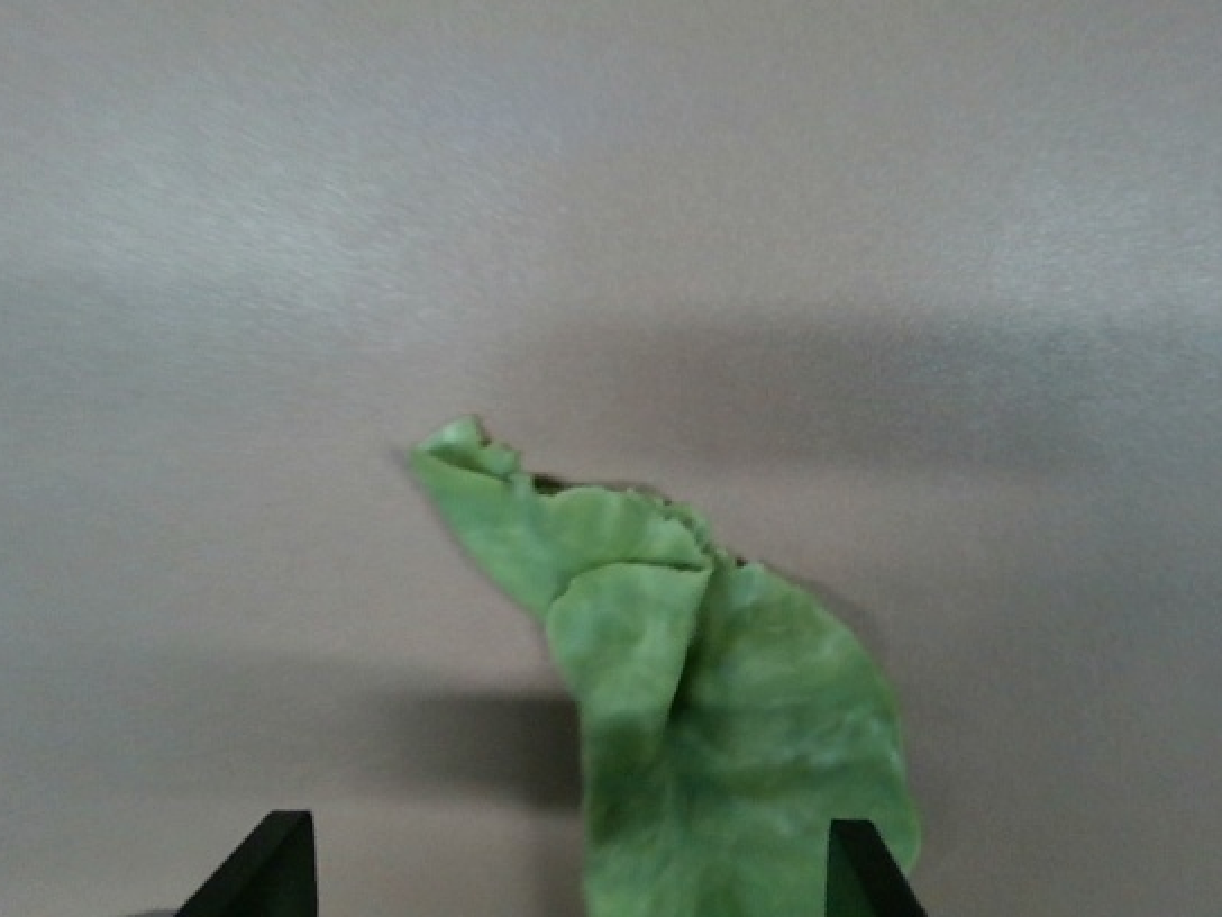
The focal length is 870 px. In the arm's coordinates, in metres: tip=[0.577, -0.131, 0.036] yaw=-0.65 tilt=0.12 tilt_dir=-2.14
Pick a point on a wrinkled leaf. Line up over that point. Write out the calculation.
Wrinkled leaf: at (701, 736)
Spot straight below the gripper: (578, 790)
Error right in the picture ≈ 0.028 m
Error up in the picture ≈ 0.009 m
Picture right, in the arm's axes = (cos(yaw), sin(yaw)) = (cos(-0.65), sin(-0.65)) = (0.796, -0.605)
Picture up, in the arm's axes = (-sin(yaw), cos(yaw)) = (0.605, 0.796)
Move = error right × picture right + error up × picture up = 0.028 × (0.796, -0.605) + 0.009 × (0.605, 0.796) = (0.028, -0.010) m
Goal = tip + move = (0.577, -0.131) + (0.028, -0.010) = (0.605, -0.141) m
Length of the move = √(0.028² + (-0.010)²) = 0.030 m
Lined up to begin with (within 0.02 m)? 0.030 ≥ 0.02, so no
